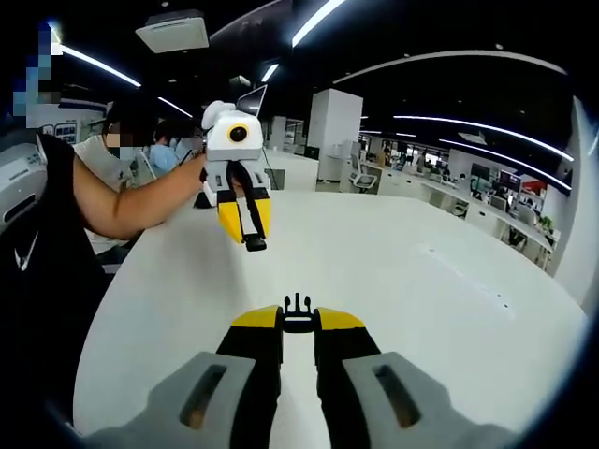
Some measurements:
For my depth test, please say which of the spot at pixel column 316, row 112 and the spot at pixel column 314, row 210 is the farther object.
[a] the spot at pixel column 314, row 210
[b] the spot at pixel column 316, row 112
b
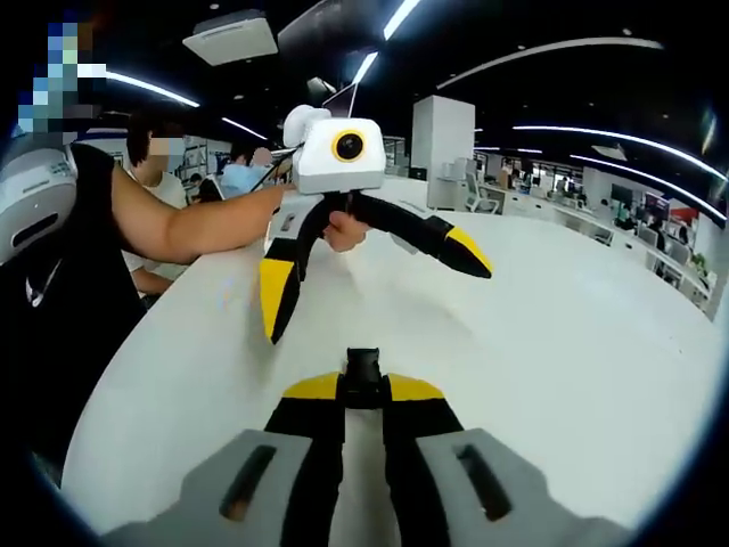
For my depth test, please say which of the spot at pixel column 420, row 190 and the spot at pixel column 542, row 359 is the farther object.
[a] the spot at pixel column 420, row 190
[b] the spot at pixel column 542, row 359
a
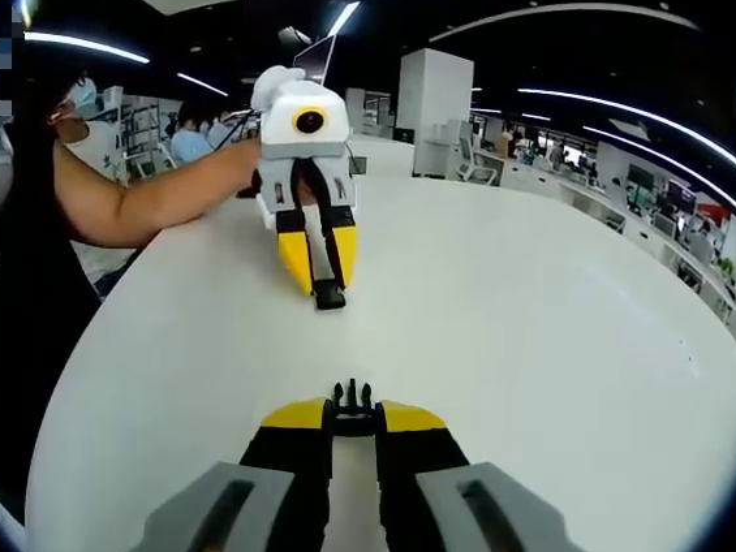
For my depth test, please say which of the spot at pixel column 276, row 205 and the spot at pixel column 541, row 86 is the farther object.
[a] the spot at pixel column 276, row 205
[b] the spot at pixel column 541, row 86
b
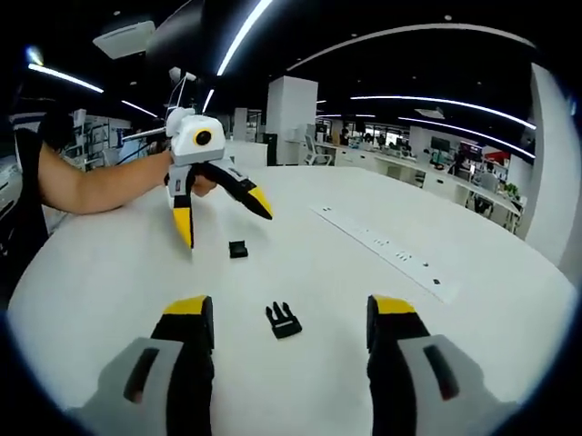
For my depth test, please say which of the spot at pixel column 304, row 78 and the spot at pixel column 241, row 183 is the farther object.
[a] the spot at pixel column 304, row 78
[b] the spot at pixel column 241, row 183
a
